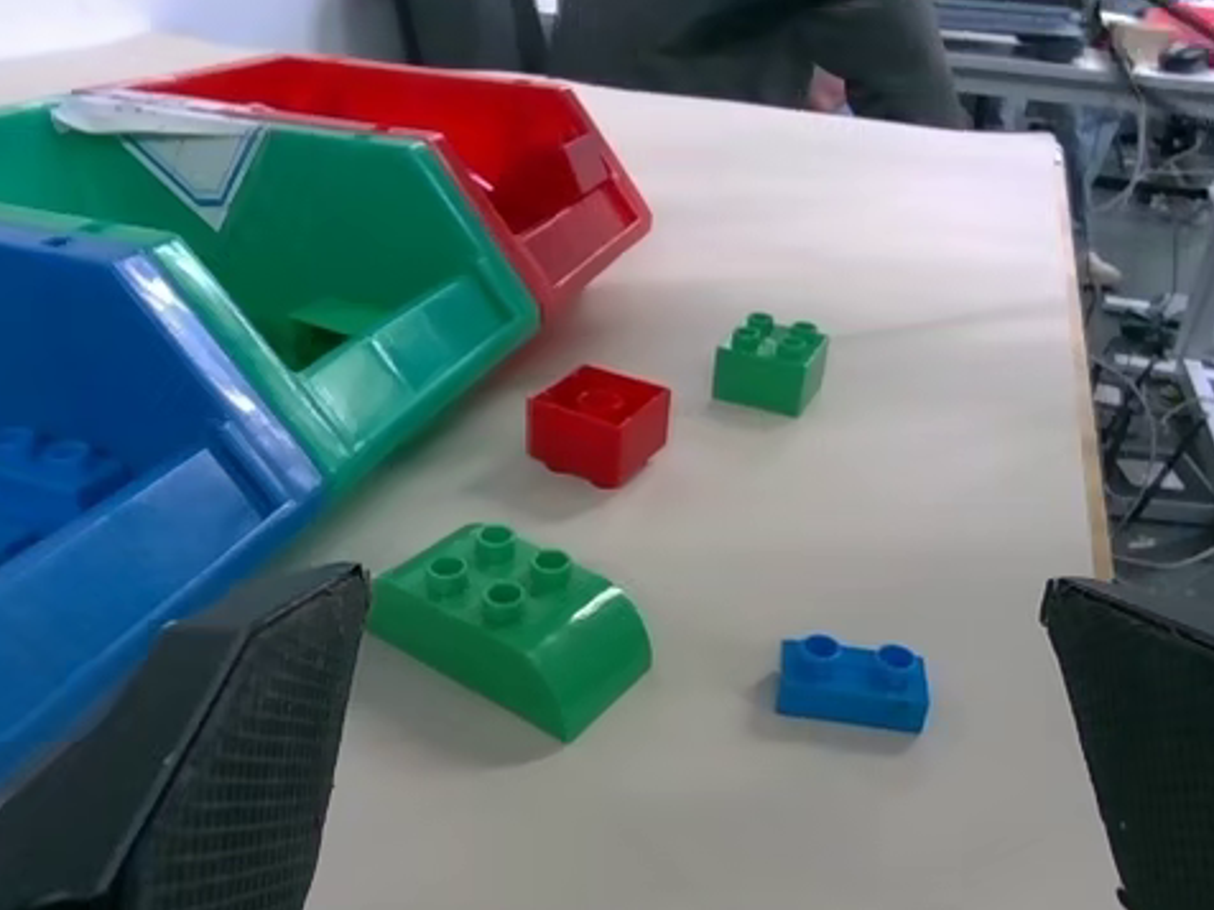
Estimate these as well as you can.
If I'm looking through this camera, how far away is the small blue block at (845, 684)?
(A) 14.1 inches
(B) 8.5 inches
B
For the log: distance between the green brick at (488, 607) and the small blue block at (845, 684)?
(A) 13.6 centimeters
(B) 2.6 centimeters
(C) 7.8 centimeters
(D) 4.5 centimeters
C
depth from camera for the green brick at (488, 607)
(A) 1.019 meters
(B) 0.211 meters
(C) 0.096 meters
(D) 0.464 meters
B
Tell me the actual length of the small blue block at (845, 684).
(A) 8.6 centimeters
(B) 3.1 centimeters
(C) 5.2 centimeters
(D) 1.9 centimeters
B
